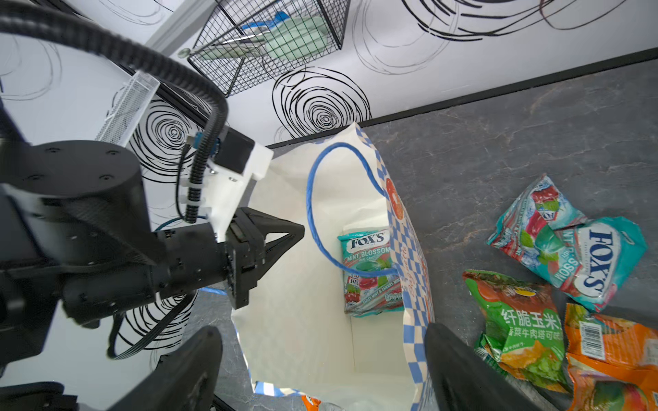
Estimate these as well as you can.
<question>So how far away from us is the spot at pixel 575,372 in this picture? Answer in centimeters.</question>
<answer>The spot at pixel 575,372 is at a depth of 27.7 cm.</answer>
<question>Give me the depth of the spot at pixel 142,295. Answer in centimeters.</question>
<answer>The estimated depth of the spot at pixel 142,295 from the camera is 17.9 cm.</answer>
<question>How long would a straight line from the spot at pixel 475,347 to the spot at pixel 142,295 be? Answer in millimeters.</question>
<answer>The real-world distance between the spot at pixel 475,347 and the spot at pixel 142,295 is approximately 414 mm.</answer>
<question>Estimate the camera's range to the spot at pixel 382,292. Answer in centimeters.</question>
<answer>The camera sees the spot at pixel 382,292 at a depth of 42.7 cm.</answer>
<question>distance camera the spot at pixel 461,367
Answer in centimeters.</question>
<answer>The estimated depth of the spot at pixel 461,367 from the camera is 7.0 cm.</answer>
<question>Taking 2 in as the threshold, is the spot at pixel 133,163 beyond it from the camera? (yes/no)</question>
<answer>Yes.</answer>
